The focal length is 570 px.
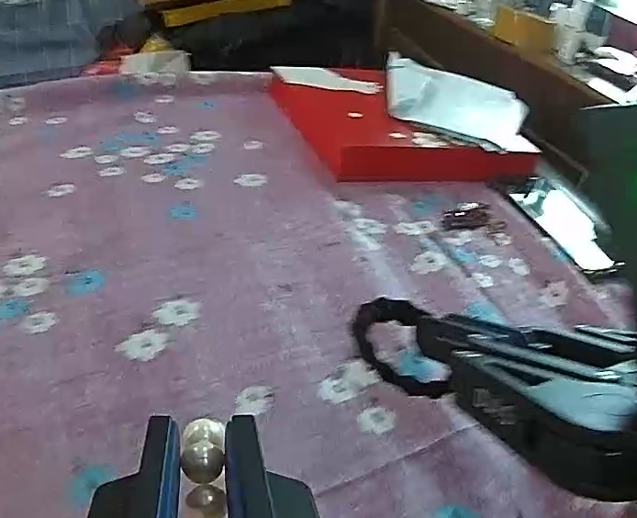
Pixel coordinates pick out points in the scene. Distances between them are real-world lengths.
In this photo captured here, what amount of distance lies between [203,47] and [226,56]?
5.7 cm

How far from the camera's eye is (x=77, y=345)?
296 mm

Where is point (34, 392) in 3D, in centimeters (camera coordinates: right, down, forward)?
(-14.7, 7.0, 26.2)

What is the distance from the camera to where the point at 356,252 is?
41.2 cm

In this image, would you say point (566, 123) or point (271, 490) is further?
point (566, 123)

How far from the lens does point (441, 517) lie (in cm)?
24.5

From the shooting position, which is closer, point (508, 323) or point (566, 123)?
point (508, 323)

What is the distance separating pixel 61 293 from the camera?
1.080 feet

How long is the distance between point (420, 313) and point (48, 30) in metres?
1.475

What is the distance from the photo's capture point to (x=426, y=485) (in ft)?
0.852

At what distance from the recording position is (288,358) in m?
0.316

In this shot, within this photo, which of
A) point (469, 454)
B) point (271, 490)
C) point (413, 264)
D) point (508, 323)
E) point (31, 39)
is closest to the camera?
point (271, 490)

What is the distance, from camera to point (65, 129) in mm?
526

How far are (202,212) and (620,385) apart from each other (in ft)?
1.126

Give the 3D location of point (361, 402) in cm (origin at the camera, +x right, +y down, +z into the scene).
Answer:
(2.4, 7.7, 29.8)

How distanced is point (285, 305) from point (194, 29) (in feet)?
3.505

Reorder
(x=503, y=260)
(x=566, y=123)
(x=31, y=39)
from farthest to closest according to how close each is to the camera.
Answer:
(x=31, y=39)
(x=566, y=123)
(x=503, y=260)

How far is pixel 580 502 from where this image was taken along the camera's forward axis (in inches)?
10.26

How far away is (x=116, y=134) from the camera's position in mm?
528

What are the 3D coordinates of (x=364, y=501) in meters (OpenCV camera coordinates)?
(0.025, 0.112, 0.248)

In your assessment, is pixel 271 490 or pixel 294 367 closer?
pixel 271 490

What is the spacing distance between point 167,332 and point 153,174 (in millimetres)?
199

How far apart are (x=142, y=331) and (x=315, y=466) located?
12.9cm
